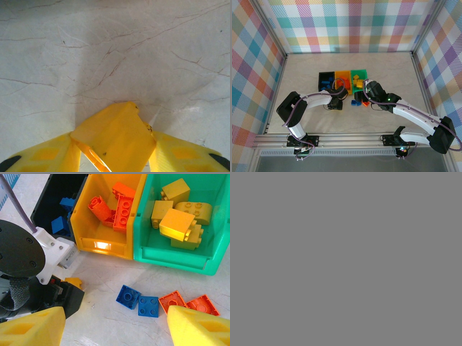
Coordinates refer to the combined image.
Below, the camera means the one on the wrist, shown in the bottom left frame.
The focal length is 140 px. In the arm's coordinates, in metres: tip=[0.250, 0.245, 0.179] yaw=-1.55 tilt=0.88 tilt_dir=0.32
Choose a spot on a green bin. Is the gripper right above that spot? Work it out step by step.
Green bin: at (172, 258)
Where the gripper would land: (147, 314)
Gap right in the picture ≈ 0.049 m
Gap up in the picture ≈ 0.079 m
Picture right, in the arm's axes = (cos(yaw), sin(yaw)) = (cos(-1.55), sin(-1.55)) = (0.021, -1.000)
Picture up, in the arm's axes = (-sin(yaw), cos(yaw)) = (1.000, 0.021)
Move = gap right * picture right + gap up * picture up = 0.049 * (0.021, -1.000) + 0.079 * (1.000, 0.021) = (0.080, -0.047) m
Target = tip + move = (0.250, 0.245) + (0.080, -0.047) = (0.330, 0.198) m
Distance to move = sqrt(0.080^2 + (-0.047)^2) = 0.093 m
Lined up (within 0.02 m)? 0.093 >= 0.02, so no
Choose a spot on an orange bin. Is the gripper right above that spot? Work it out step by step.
Orange bin: at (104, 244)
Where the gripper would land: (147, 314)
Gap right in the picture ≈ -0.061 m
Gap up in the picture ≈ 0.119 m
Picture right, in the arm's axes = (cos(yaw), sin(yaw)) = (cos(-1.55), sin(-1.55)) = (0.021, -1.000)
Picture up, in the arm's axes = (-sin(yaw), cos(yaw)) = (1.000, 0.021)
Move = gap right * picture right + gap up * picture up = -0.061 * (0.021, -1.000) + 0.119 * (1.000, 0.021) = (0.118, 0.063) m
Target = tip + move = (0.250, 0.245) + (0.118, 0.063) = (0.368, 0.308) m
Distance to move = sqrt(0.118^2 + 0.063^2) = 0.134 m
Lined up (within 0.02 m)? 0.134 >= 0.02, so no
